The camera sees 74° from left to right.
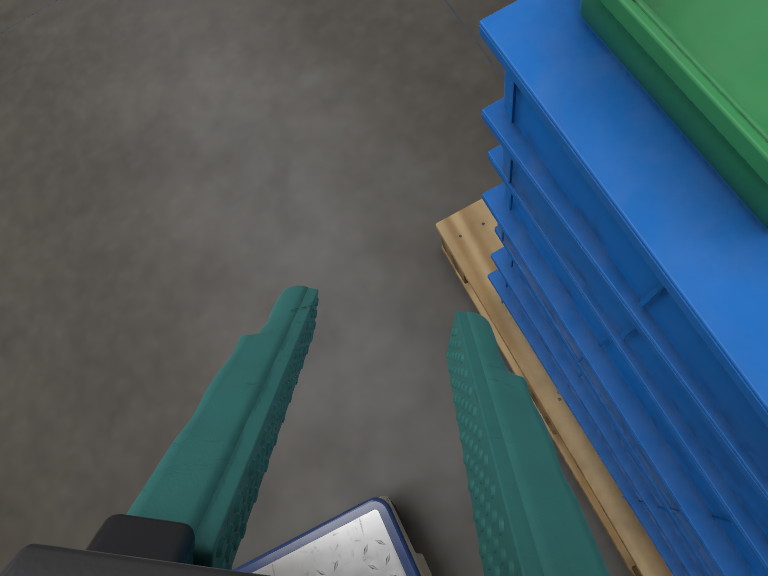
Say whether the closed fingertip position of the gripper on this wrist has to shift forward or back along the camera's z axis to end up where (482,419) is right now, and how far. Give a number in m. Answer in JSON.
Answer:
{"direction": "back", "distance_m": 0.056}

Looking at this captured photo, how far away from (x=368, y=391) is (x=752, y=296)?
869 millimetres

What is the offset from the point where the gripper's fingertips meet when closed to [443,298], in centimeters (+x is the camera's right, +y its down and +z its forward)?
(13.0, 1.2, 94.2)

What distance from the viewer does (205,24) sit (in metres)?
1.50

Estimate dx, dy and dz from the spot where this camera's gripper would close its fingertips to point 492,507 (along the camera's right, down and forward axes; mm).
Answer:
(20, 30, -73)

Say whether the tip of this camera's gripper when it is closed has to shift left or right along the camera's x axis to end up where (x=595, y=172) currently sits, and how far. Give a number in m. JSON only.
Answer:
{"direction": "right", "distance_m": 0.130}

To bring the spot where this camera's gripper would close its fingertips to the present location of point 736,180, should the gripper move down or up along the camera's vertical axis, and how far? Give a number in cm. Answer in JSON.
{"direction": "up", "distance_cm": 7.1}

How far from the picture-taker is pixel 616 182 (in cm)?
30.8

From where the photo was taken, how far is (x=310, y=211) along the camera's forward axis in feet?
4.07

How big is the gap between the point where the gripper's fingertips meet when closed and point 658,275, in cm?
20.8

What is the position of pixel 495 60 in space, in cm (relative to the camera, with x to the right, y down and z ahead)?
(27.7, -56.4, 125.9)

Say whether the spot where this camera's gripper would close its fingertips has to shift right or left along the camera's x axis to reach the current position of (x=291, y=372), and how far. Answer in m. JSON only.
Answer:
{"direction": "left", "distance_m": 0.022}

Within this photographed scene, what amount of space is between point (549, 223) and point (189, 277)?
3.309 feet

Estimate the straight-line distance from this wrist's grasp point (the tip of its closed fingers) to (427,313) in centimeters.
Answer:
94.5

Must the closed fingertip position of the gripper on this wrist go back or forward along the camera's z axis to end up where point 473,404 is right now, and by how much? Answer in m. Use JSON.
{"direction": "back", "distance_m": 0.046}

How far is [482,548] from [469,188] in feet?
3.70

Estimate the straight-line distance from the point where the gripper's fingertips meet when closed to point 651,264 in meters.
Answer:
0.21

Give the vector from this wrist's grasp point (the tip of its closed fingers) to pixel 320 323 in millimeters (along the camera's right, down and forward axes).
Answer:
(-144, 69, 982)

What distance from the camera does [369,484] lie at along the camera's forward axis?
1.03 m

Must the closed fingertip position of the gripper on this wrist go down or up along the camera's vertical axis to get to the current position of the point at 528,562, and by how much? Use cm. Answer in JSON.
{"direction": "down", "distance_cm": 3.1}
